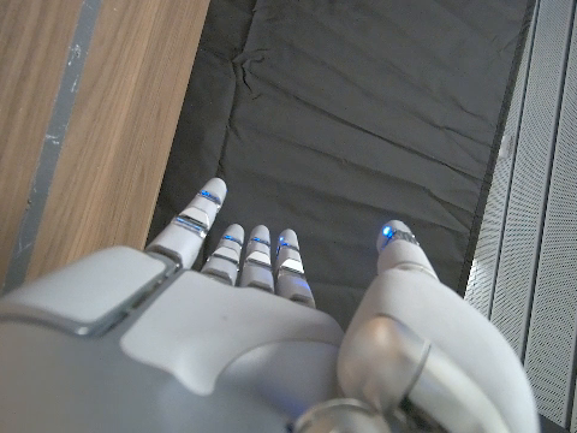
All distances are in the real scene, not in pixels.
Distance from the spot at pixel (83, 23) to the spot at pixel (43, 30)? 3.8 cm
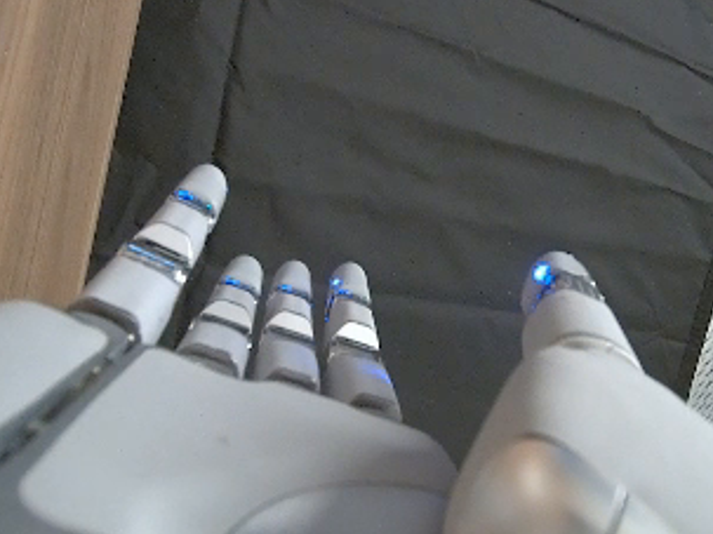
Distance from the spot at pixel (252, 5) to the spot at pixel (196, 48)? 7.2 cm
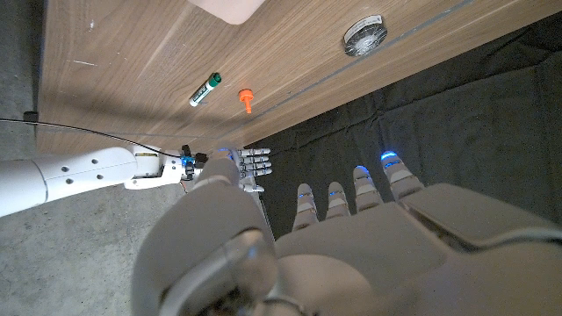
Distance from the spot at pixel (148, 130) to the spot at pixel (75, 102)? 19.3 cm
